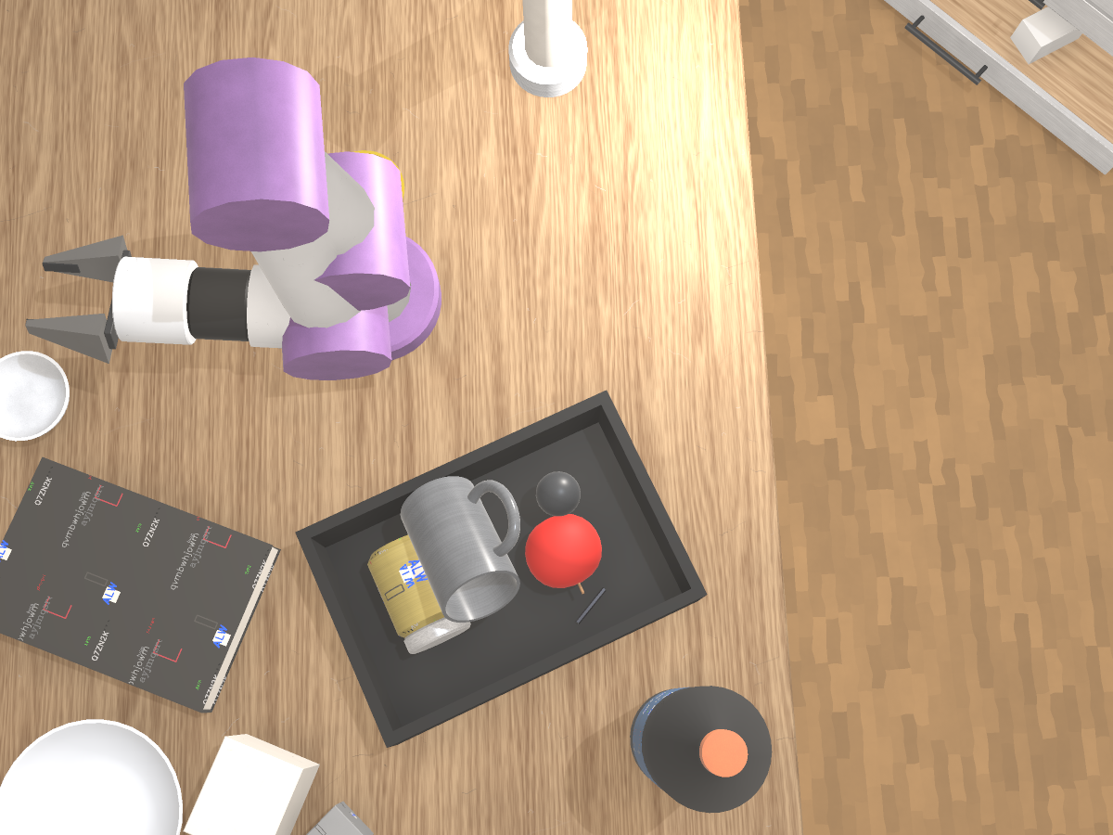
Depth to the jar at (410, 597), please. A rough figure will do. about 108cm
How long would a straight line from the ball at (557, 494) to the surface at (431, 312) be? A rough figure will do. about 22cm
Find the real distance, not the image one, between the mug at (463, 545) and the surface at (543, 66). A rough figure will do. about 50cm
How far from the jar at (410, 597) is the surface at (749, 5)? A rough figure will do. about 144cm
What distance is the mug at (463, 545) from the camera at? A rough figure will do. about 102cm
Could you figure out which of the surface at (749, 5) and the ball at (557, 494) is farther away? the surface at (749, 5)
